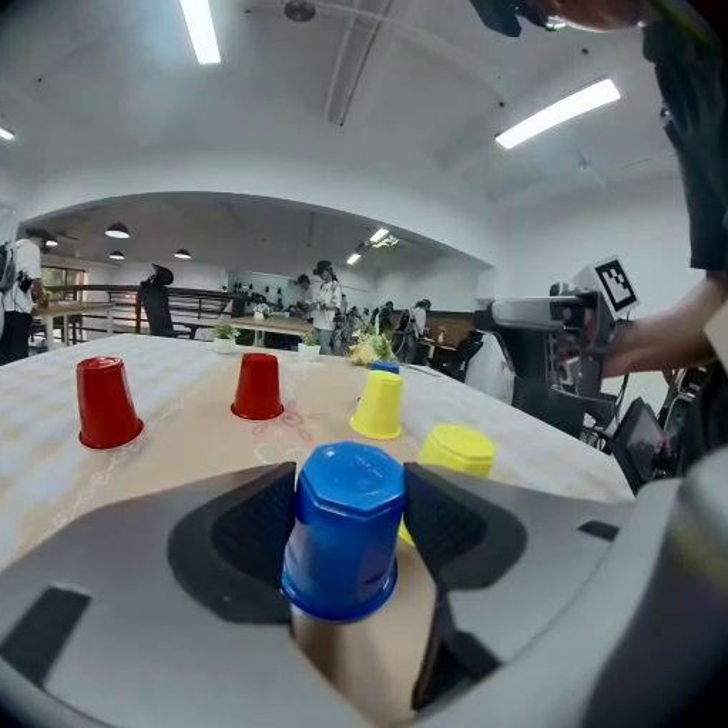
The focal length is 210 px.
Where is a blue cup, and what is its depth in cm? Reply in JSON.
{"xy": [351, 496], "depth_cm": 7.5}
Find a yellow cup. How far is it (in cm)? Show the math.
Pixel: (376, 420)
Opposite edges: (360, 404), (401, 406)
Size in pixels = √((401 − 360)² + (406 − 404)²) = 41 px
True size ≈ 5.4 cm
Depth = focal length × true size ÷ size in pixels = 210 × 5.4 ÷ 41 = 27.7 cm
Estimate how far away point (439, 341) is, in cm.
415.7
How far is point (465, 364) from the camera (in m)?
3.257
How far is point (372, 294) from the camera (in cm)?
543.0
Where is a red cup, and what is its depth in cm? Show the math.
Pixel: (260, 376)
Opposite edges: (237, 386), (278, 386)
Size in pixels = 278 − 237 = 41 px
True size ≈ 5.4 cm
Depth = focal length × true size ÷ size in pixels = 210 × 5.4 ÷ 41 = 27.7 cm
